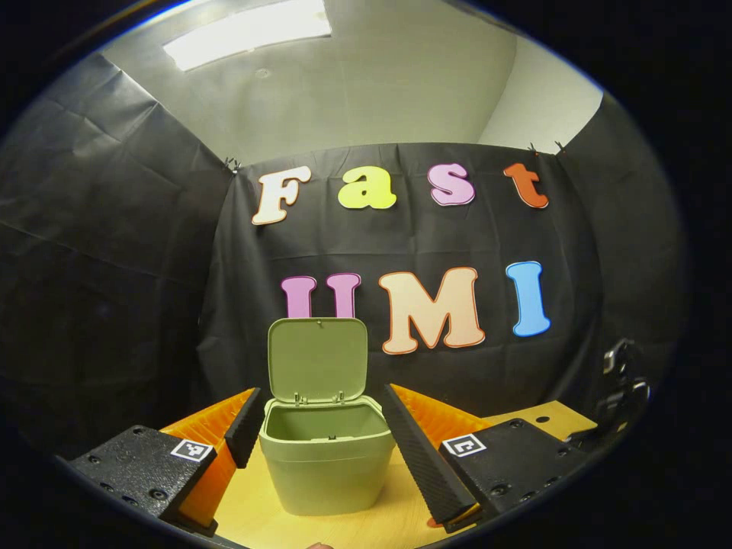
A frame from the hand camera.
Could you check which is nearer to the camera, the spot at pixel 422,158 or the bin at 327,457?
The bin at 327,457
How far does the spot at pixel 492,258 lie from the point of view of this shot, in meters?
0.771 m
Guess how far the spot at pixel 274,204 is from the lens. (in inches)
36.5 in
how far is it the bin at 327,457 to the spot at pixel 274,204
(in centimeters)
98.4 cm
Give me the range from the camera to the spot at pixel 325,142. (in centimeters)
222.0 cm
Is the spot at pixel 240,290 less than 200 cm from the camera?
Yes
